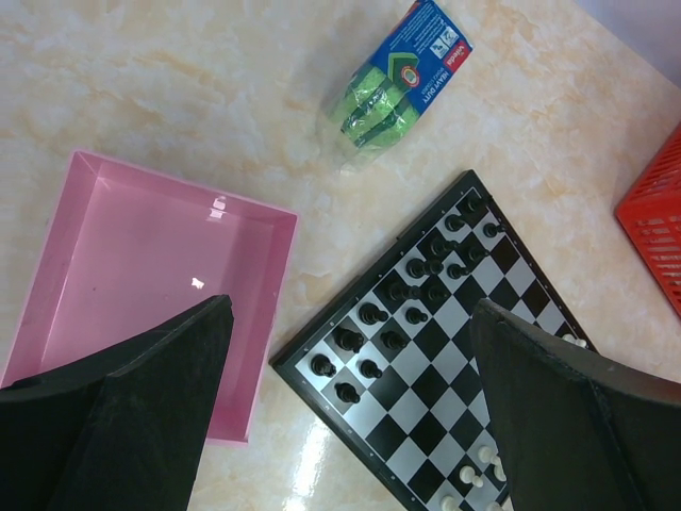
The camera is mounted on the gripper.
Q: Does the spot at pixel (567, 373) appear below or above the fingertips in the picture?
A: below
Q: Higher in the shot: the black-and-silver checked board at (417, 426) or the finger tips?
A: the finger tips
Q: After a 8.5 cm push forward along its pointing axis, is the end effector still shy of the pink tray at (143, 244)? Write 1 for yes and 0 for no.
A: 1
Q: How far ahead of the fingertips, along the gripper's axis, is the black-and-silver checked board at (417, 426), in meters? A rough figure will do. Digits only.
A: 0.05
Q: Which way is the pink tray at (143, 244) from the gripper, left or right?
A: left
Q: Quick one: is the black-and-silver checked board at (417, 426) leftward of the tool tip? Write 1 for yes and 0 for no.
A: 0
